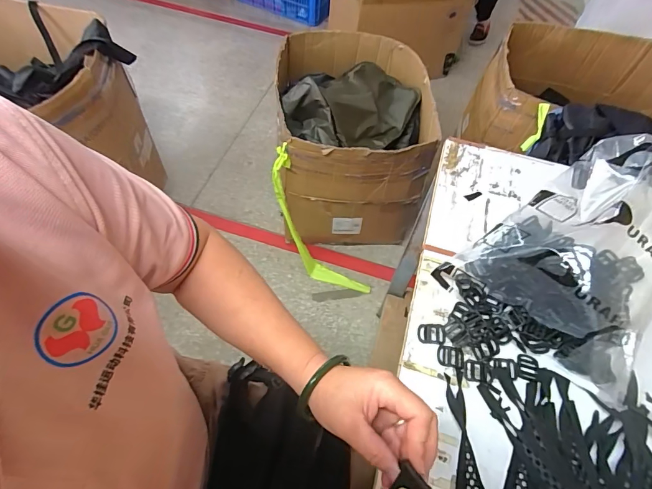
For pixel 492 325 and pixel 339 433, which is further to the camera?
pixel 492 325

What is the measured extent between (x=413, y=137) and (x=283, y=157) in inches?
18.46

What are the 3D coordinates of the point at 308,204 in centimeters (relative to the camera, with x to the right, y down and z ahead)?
(-5.7, -12.6, 121.4)

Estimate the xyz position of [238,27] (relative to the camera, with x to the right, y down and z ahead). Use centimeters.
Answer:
(-50.1, -124.6, 218.1)

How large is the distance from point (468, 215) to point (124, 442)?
0.554m

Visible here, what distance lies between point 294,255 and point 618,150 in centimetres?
105.6

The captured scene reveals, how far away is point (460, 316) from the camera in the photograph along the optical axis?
0.522 metres

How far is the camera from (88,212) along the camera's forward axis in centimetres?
24.2

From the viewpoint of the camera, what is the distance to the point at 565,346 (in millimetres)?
493

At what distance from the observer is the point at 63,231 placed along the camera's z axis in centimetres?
23.1

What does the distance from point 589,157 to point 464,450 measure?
405 mm

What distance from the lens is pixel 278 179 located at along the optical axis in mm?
1109

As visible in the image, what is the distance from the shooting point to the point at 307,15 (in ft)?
7.161

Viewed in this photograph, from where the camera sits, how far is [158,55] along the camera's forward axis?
76.89 inches

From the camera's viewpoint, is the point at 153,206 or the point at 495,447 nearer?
the point at 153,206

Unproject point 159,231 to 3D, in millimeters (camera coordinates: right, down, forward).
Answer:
(-145, -11, 331)

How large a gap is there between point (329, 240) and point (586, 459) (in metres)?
1.049

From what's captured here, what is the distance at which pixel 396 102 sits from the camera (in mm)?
1250

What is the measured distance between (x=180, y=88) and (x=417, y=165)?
1335 mm

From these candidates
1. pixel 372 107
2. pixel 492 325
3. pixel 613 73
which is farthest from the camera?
pixel 613 73

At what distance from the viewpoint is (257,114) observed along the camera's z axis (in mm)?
1798

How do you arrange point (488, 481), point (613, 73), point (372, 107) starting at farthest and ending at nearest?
point (613, 73), point (372, 107), point (488, 481)
